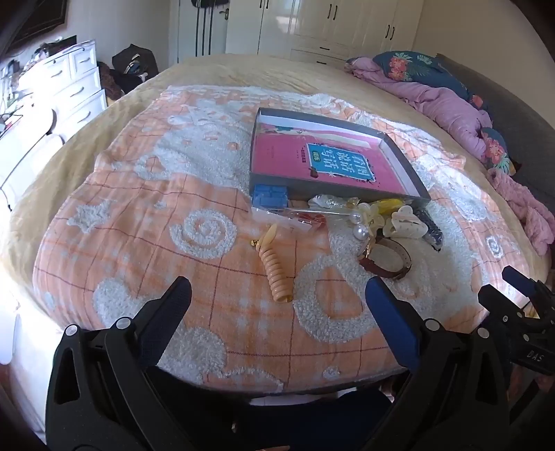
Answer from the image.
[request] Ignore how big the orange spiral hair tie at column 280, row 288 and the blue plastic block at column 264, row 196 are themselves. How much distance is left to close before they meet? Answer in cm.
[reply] Approximately 4.0 cm.
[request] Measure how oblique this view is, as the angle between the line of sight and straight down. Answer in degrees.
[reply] Approximately 39 degrees.
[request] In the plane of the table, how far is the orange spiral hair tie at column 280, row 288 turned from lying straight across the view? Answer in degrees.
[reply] Approximately 75 degrees.
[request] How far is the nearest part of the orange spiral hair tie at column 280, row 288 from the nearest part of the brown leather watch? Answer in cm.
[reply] Approximately 9.0 cm.
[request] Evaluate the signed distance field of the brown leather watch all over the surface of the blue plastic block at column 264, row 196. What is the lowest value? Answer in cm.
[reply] Approximately 10.5 cm.
